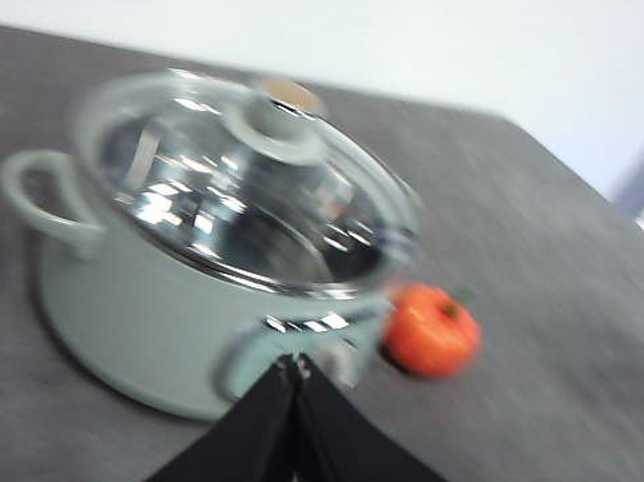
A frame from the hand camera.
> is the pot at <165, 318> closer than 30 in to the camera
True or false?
true
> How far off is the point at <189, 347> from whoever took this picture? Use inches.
about 13.4 in
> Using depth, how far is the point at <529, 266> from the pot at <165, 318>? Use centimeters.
about 55.6 cm
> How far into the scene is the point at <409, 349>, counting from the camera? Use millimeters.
about 506 mm
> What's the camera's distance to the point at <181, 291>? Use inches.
about 12.7 in
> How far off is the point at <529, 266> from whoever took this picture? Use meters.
about 0.770 m
